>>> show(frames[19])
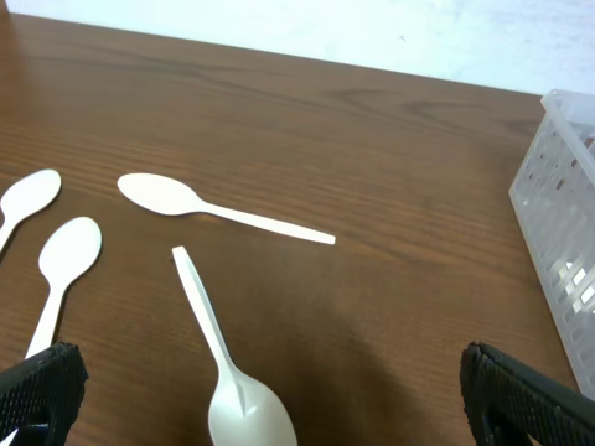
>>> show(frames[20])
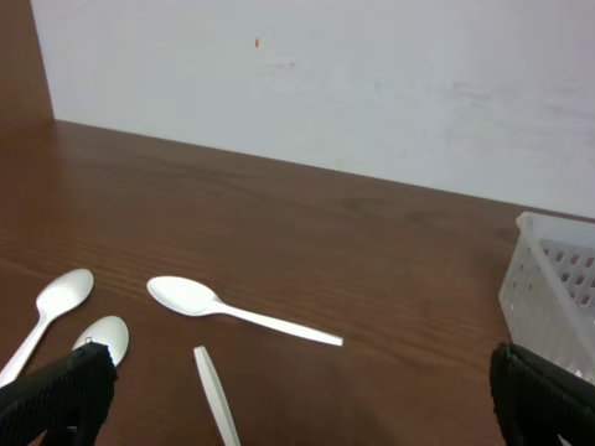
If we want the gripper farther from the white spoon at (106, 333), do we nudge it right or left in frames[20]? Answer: right
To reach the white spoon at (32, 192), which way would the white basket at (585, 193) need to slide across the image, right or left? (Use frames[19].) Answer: left
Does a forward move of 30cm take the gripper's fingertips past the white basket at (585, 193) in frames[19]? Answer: yes
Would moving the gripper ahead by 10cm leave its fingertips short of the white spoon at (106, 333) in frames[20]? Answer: yes
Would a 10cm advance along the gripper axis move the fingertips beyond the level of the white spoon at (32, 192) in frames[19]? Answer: no
